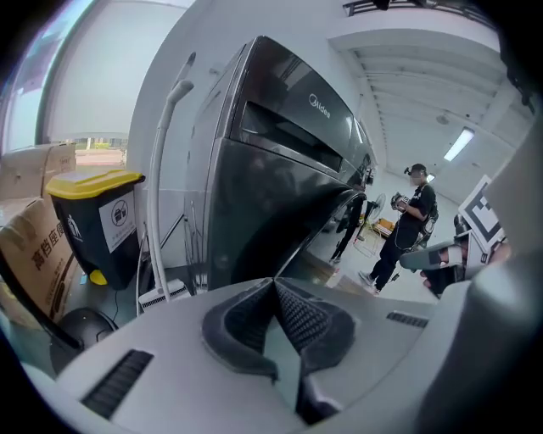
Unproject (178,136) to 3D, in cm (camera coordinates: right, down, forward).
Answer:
(-40.7, -35.1, 43.1)

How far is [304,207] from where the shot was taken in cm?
20.2

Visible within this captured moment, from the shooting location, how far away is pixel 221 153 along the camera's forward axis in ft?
0.35

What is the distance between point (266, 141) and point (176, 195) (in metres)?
0.60

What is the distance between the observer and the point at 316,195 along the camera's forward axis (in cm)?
20.7

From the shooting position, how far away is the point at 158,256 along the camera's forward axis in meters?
0.30

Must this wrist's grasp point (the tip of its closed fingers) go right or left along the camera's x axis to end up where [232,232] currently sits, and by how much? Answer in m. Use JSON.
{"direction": "left", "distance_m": 0.055}

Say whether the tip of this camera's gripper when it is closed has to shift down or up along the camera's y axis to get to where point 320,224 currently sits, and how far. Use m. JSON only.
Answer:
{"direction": "up", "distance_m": 0.043}

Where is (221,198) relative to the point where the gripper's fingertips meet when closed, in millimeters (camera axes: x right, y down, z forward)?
(-60, -72, 15)

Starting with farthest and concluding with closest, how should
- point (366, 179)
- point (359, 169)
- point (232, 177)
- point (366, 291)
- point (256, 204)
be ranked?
point (366, 291) > point (366, 179) > point (359, 169) > point (256, 204) > point (232, 177)

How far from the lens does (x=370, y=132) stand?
2171 mm

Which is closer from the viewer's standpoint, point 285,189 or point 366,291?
point 285,189

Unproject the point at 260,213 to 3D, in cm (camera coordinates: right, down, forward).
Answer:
(-1.4, -0.4, 15.9)

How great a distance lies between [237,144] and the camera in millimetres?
110

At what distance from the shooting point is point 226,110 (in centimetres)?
9.9

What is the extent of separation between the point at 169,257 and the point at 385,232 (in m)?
5.94

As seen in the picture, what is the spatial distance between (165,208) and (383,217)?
6497 millimetres

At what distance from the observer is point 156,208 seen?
26.3 centimetres

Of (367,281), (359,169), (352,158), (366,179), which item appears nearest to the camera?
(352,158)

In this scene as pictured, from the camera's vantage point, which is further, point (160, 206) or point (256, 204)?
point (160, 206)

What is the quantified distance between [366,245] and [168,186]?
384.6cm

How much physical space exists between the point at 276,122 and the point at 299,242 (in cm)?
15.0

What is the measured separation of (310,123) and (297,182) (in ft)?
0.27

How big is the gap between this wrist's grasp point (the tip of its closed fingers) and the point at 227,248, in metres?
0.08

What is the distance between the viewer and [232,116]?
0.10m

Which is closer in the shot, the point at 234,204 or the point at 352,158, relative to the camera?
the point at 234,204

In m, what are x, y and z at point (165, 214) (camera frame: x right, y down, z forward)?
(-0.516, -0.009, 0.520)
